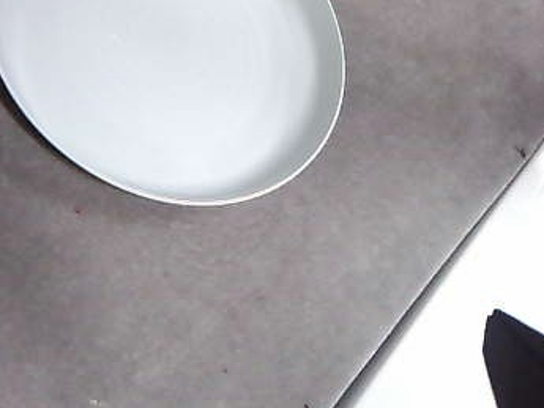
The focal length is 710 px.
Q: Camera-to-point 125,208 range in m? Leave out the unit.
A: 0.327
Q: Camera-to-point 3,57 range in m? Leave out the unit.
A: 0.309
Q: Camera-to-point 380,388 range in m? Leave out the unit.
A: 0.361
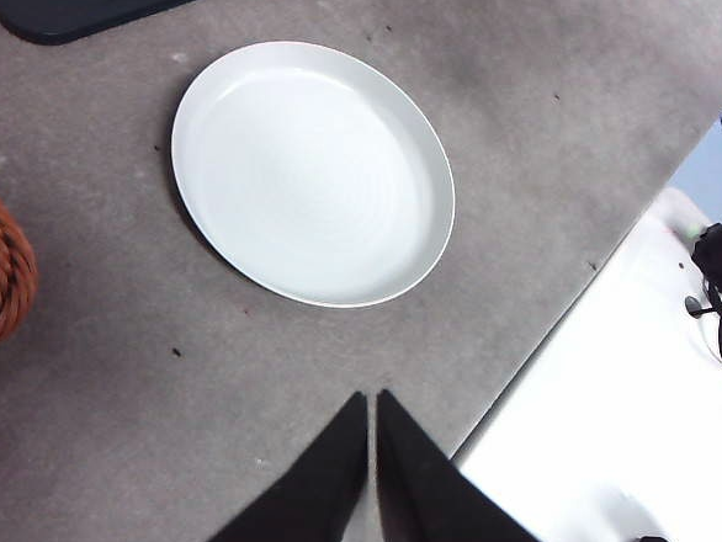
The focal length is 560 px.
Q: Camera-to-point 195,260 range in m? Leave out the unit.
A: 0.318
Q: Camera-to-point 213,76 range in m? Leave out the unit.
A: 0.347
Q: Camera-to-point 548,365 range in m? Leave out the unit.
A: 0.394
